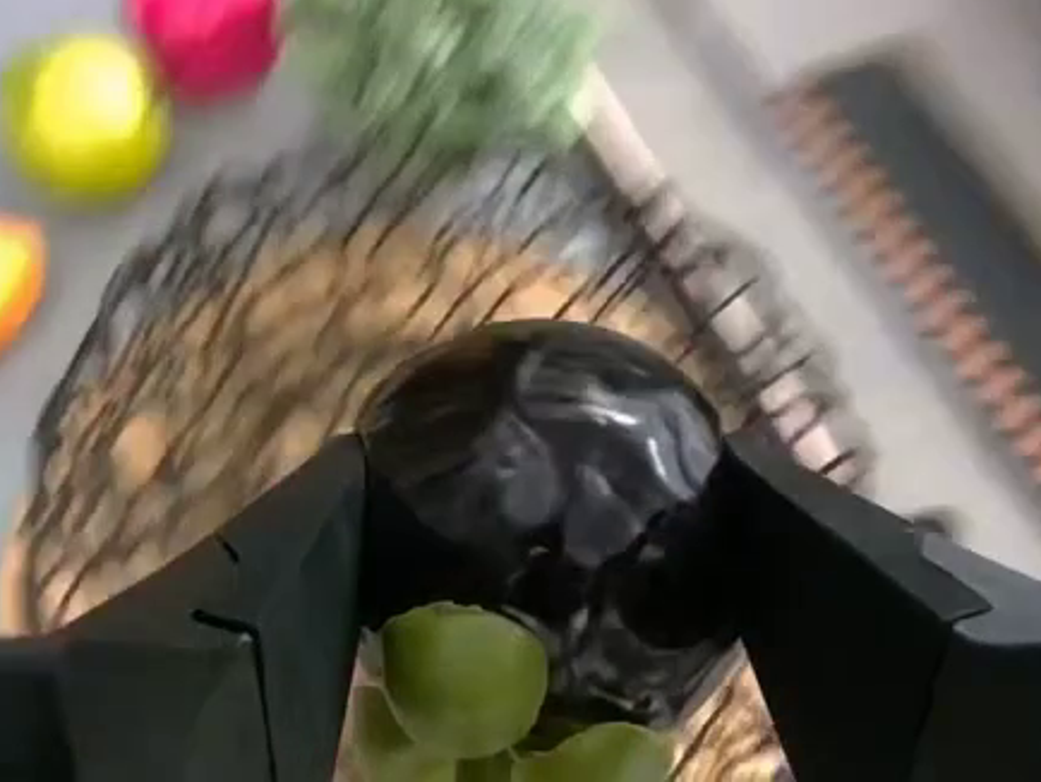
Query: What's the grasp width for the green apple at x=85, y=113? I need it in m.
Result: about 0.069 meters
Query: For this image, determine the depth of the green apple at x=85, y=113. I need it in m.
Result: about 0.347 meters
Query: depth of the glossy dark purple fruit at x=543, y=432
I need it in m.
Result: about 0.092 meters
